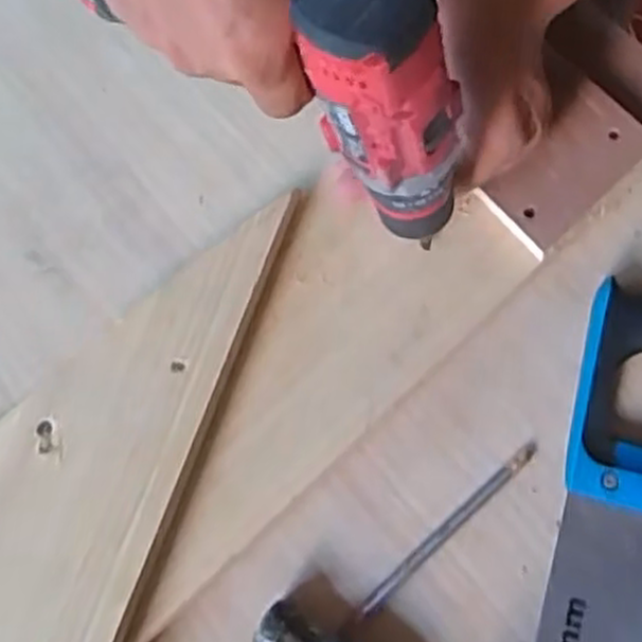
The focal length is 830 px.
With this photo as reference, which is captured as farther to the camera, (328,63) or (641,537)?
(641,537)

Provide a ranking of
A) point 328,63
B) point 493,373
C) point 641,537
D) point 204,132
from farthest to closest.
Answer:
point 204,132, point 493,373, point 641,537, point 328,63

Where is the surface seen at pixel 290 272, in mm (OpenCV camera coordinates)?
(-17, -31, 509)

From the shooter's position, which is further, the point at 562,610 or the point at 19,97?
the point at 19,97

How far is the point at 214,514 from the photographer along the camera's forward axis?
48.7 centimetres

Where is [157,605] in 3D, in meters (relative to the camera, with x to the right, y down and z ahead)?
(-0.081, 0.144, 0.482)

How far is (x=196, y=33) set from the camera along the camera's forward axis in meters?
0.309

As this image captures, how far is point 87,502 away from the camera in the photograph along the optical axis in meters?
0.480

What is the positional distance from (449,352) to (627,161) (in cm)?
15.6

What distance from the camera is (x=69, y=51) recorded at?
0.600 meters

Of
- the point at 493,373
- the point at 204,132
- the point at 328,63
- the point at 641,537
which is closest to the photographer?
the point at 328,63

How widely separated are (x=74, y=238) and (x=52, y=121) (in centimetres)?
9.4

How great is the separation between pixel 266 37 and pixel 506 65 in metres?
0.154

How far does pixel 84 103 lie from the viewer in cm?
59.1

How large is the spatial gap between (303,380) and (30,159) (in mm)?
256

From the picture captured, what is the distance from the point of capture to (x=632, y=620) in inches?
17.42

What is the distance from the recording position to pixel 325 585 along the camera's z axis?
484 mm

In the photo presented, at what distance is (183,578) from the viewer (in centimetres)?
48.2

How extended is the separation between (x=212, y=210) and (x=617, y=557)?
0.318m

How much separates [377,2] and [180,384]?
0.900ft

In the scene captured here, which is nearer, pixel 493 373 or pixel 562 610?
pixel 562 610

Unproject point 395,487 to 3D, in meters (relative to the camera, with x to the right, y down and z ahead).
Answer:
(0.044, 0.091, 0.488)

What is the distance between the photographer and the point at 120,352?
19.79 inches
